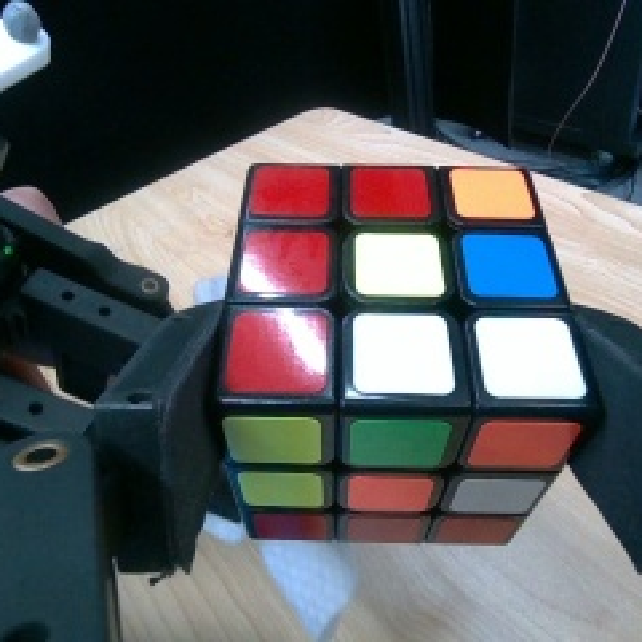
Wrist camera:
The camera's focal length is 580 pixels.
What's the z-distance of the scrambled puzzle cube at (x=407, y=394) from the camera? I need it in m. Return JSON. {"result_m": 0.072}
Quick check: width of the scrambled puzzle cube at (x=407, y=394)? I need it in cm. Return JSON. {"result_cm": 4.8}
